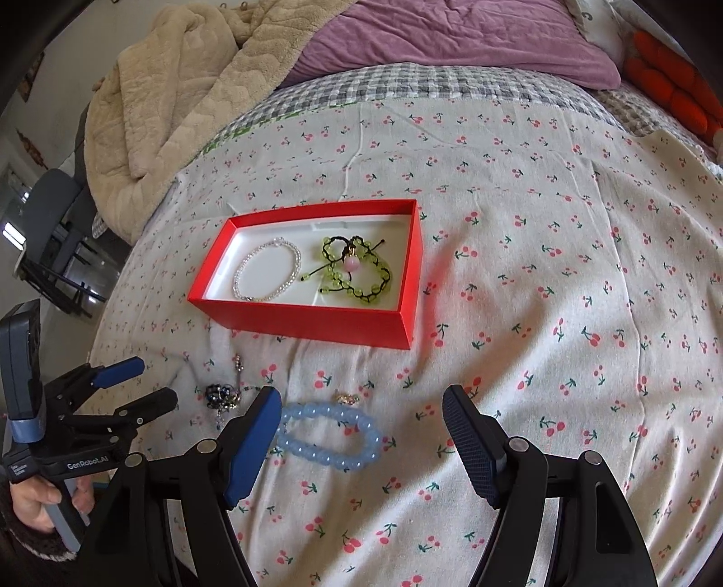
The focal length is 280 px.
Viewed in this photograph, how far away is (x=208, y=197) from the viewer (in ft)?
1.114

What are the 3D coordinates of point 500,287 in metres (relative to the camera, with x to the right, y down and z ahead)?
(0.103, -0.022, 0.190)

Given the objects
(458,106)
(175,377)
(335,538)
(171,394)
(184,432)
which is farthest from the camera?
(458,106)

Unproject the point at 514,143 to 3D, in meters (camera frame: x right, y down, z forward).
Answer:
(0.187, -0.214, 0.256)

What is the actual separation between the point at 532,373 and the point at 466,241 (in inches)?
4.71

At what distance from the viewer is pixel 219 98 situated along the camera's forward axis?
0.431m

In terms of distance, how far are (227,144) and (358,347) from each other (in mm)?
442

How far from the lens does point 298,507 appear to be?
0.161m

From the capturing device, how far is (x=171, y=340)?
0.847 ft

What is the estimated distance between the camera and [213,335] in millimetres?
240

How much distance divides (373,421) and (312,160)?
32.0 cm

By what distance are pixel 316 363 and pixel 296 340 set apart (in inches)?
1.03

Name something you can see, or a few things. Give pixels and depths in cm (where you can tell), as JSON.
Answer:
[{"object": "purple quilt", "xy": [452, 40]}, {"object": "clear bead bracelet", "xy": [267, 269]}, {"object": "pink bead", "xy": [351, 263], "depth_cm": 18.9}, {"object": "red box", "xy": [312, 323], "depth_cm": 18.4}, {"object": "beige blanket", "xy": [180, 104]}, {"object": "pale blue bead bracelet", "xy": [327, 435]}]

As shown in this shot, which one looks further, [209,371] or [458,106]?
[458,106]

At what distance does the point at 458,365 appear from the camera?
0.177 meters

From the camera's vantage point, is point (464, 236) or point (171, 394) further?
point (464, 236)

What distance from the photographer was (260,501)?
0.546ft

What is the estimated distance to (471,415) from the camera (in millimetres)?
86
